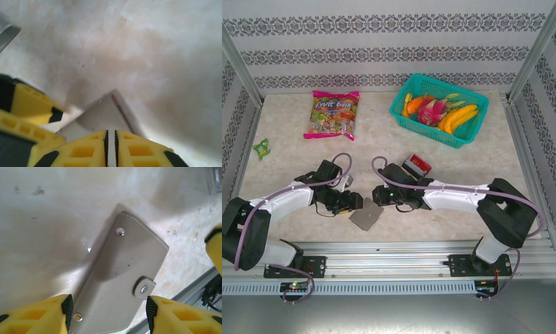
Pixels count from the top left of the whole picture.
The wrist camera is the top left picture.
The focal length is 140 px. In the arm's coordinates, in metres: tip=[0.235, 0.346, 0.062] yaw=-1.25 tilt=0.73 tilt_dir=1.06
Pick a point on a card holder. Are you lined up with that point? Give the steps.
Card holder: pixel (100, 115)
Where the gripper would land if it went straight down: (138, 122)
Error right in the image ≈ -0.046 m
Error up in the image ≈ 0.005 m
Image right, in the arm's axes = (cos(yaw), sin(yaw)) = (cos(-1.25), sin(-1.25)) = (0.315, -0.949)
Image up, in the arm's axes = (-sin(yaw), cos(yaw)) = (0.949, 0.315)
Move = error right * image right + error up * image up = -0.046 * (0.315, -0.949) + 0.005 * (0.949, 0.315) = (-0.010, 0.045) m
Target = tip + move = (0.235, 0.346) + (-0.010, 0.045) = (0.225, 0.391) m
Distance to move = sqrt((-0.010)^2 + 0.045^2) = 0.046 m
Lined up (within 0.02 m)? 0.046 >= 0.02, so no
